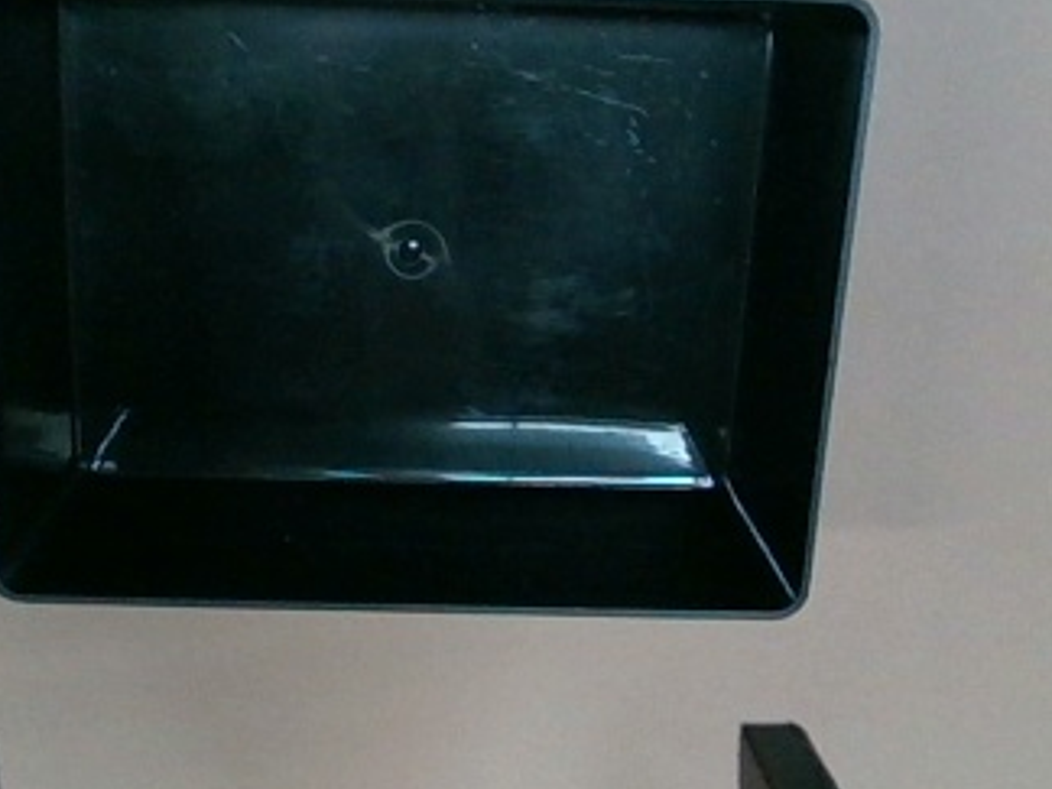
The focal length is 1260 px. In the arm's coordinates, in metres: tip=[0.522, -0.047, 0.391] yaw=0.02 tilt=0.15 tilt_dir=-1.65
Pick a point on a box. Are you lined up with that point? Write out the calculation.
Box: at (823, 287)
Going straight down, the gripper lands at: (431, 193)
Offset right in the picture ≈ 0.151 m
Offset up in the picture ≈ -0.024 m
Picture right, in the arm's axes = (cos(yaw), sin(yaw)) = (cos(0.02), sin(0.02)) = (1.000, 0.020)
Picture up, in the arm's axes = (-sin(yaw), cos(yaw)) = (-0.020, 1.000)
Move = offset right · picture right + offset up · picture up = 0.151 · (1.000, 0.020) + (-0.024) · (-0.020, 1.000) = (0.151, -0.021) m
New position = tip + move = (0.522, -0.047) + (0.151, -0.021) = (0.673, -0.068) m
Distance to move = √(0.151² + (-0.021)²) = 0.152 m
Lined up (within 0.02 m)? 0.152 ≥ 0.02, so no
